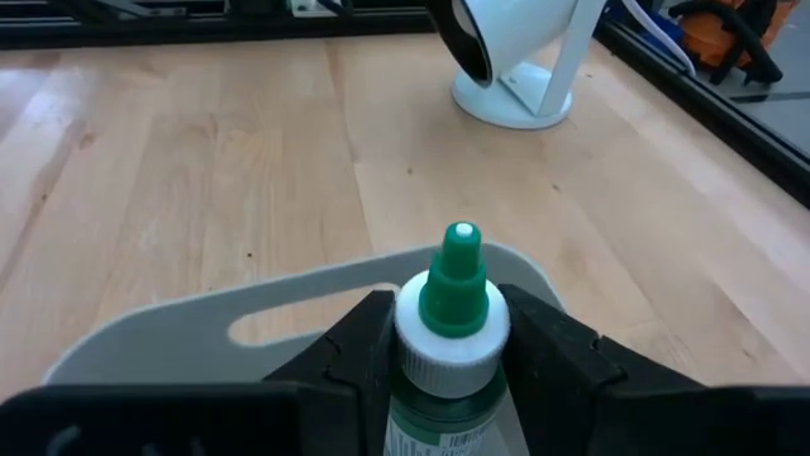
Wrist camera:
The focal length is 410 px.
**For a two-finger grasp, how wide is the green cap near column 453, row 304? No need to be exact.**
about 1 centimetre

